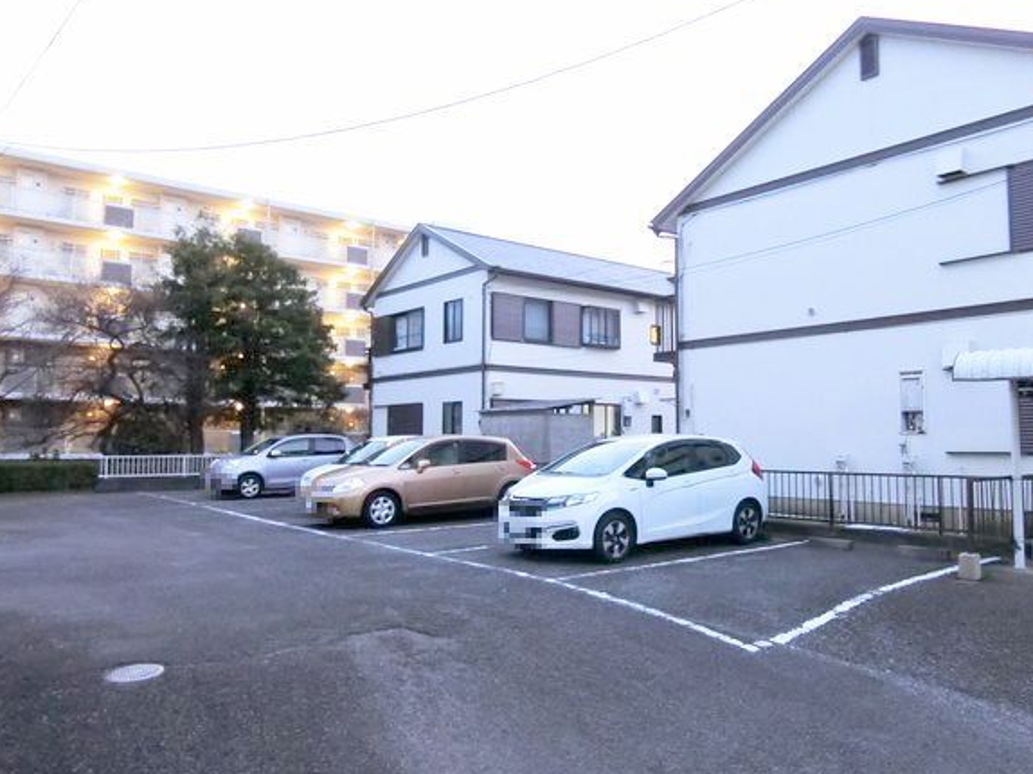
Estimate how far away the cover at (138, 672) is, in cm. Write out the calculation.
Endpoints: (104, 678), (165, 669)
Real size ≈ 38.9 cm
Size in pixels = √((165 - 104)² + (678 - 669)²) = 62 px
Focal length ≈ 790 px
Distance from the camera = focal length × real size / size in pixels = 790 × 38.9 / 62 = 495.7 cm
